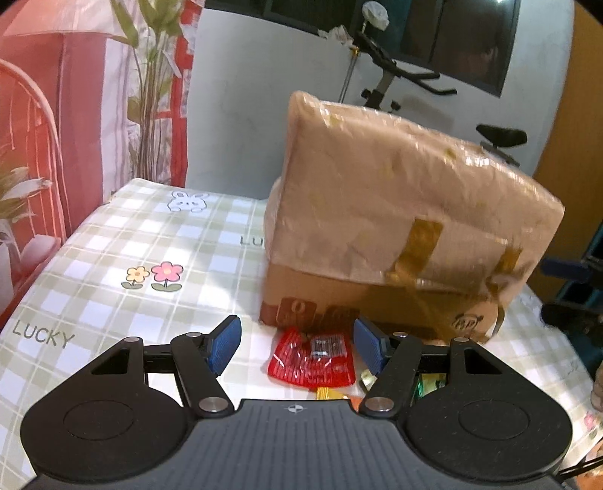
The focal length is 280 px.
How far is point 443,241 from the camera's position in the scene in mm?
213

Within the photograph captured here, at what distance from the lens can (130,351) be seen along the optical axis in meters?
0.077

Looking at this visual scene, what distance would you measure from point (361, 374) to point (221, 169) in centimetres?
118.8

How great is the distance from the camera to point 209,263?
1.158 feet

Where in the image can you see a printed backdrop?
(56, 113)

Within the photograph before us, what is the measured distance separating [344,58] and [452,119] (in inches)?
28.56

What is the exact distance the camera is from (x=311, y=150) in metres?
0.180

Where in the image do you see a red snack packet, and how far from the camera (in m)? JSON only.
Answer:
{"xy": [312, 358], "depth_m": 0.263}

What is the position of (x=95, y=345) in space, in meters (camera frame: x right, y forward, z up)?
(-0.200, 0.218, -0.089)

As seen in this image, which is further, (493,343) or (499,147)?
(499,147)

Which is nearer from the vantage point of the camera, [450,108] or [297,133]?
[297,133]

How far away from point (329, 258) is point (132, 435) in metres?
0.200

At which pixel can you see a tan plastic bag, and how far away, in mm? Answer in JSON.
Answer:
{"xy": [395, 226], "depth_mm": 208}

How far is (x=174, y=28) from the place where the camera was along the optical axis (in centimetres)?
45.1

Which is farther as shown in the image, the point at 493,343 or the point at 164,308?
the point at 493,343

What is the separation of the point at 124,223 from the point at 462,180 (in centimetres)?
44.3

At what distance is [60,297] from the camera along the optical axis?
0.803 feet

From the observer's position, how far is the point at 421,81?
115.6cm

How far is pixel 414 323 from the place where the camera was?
27.8 cm

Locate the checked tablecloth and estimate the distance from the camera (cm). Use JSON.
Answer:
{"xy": [113, 264], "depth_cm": 31.0}

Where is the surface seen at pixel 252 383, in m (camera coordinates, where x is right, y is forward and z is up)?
(-0.040, 0.236, -0.117)
